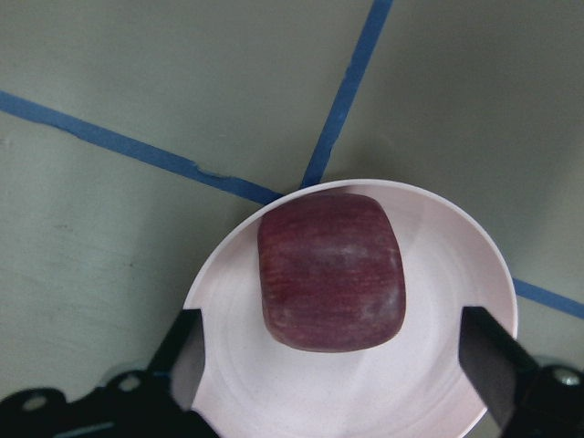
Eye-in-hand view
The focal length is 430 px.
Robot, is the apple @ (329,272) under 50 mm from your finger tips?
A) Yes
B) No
A
